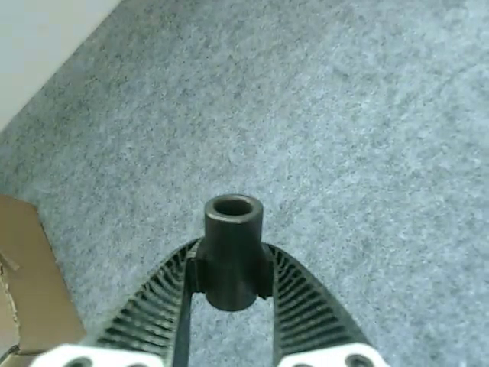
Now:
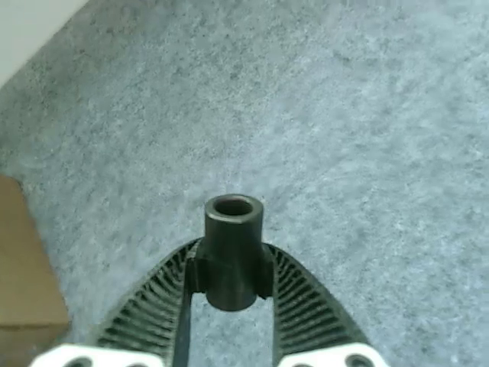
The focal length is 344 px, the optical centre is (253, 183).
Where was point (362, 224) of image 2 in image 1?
[366, 235]
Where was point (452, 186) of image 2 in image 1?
[453, 194]
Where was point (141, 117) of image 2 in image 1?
[150, 138]
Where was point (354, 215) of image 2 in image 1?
[358, 226]
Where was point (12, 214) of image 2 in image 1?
[30, 237]
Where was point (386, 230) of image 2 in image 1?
[390, 240]
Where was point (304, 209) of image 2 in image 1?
[309, 222]
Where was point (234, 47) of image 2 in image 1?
[237, 67]
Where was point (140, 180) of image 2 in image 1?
[150, 199]
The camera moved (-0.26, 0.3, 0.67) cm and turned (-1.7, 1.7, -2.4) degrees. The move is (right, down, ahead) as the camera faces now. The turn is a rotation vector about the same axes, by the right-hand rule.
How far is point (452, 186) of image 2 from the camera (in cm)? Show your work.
Same point in image 1: (453, 194)
Lens distortion: small
Without the rotation = (453, 194) rotated by (1.7, -1.7, 2.4) degrees = (439, 192)
Parallax in x = 439 - 452 = -13 px
Pixels from centre = 439 - 253 = 186 px
Depth = (focal length * move right - pixels from centre * move ahead) / parallax = (344 * (-0.26) - 186 * 0.67) / (-13) = (-89.44 - 124.62) / (-13) = -214.06 / (-13) = 16.5 cm
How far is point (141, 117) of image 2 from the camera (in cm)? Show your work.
Same point in image 1: (150, 138)
Lens distortion: small
Without the rotation = (150, 138) rotated by (1.7, -1.7, 2.4) degrees = (141, 123)
Parallax in y = 123 - 117 = 6 px, too small to triangulate
Depth by eye: about 26.2 cm
